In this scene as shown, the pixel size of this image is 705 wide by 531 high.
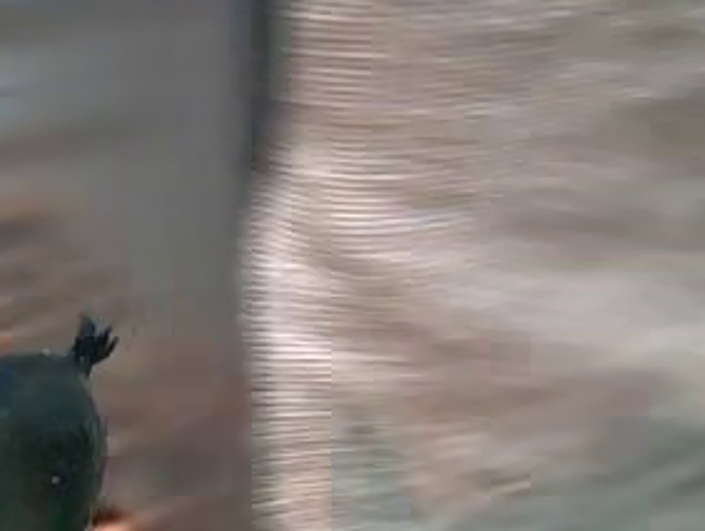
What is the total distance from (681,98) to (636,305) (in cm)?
5.2

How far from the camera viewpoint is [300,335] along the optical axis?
0.21m

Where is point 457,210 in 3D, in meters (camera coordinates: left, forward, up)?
(-0.021, 0.207, 0.011)

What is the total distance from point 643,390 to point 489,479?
49 mm

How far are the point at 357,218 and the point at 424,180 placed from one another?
1.5cm

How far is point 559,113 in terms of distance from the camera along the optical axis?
0.686 ft

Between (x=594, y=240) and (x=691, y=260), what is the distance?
0.04 metres

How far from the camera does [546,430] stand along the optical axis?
25.1cm

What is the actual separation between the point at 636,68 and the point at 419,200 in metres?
0.06

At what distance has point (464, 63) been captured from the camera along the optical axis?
0.635 ft

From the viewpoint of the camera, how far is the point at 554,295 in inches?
9.09

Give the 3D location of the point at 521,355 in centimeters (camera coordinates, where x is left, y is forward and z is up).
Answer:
(-3.9, 23.4, -2.1)

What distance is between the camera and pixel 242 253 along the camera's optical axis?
220mm

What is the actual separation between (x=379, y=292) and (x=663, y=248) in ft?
0.26

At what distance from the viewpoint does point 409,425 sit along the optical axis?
228 millimetres

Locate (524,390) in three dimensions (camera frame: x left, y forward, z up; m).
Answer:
(-0.040, 0.240, -0.030)

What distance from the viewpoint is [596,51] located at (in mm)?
207

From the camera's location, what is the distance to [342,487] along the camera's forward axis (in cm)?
23.1
